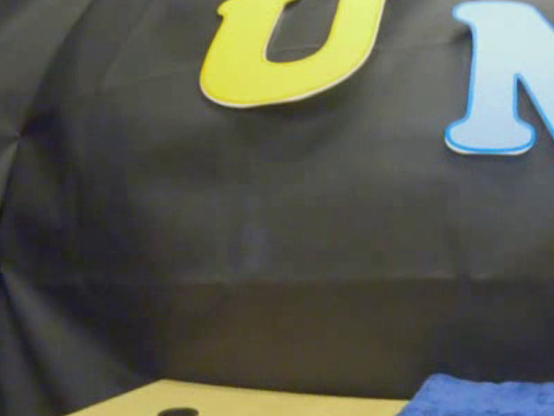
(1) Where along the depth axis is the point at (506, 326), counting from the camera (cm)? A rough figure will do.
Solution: It's about 52 cm away.
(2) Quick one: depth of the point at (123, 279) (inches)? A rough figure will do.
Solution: Close to 30 in.
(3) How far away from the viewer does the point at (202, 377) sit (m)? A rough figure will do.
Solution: The point at (202, 377) sits about 0.73 m away.
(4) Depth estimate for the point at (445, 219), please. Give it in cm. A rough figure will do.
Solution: 58 cm.
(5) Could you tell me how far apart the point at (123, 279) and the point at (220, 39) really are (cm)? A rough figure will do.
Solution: Just about 50 cm.
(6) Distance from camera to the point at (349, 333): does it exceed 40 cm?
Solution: yes
